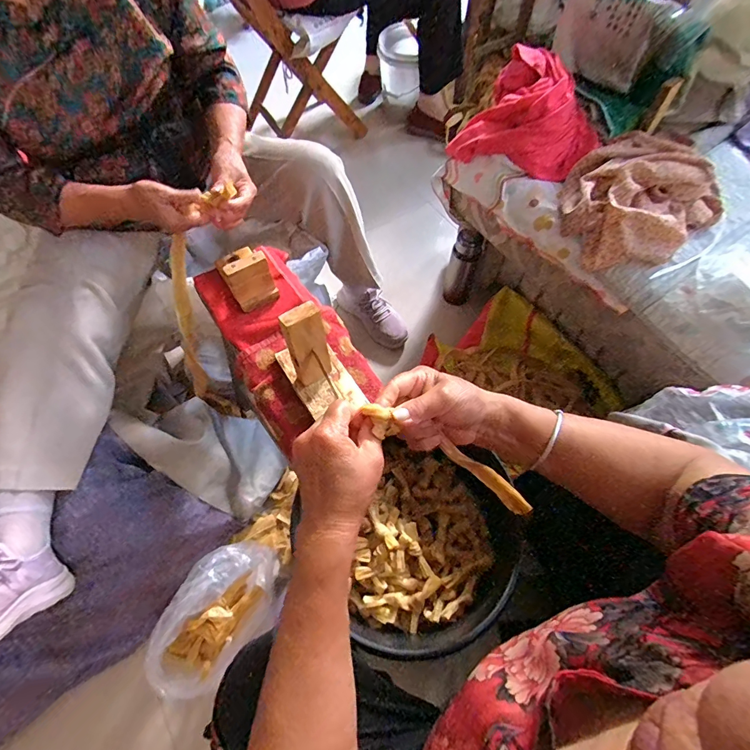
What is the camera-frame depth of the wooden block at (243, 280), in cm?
57.0
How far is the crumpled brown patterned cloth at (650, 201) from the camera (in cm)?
66.9
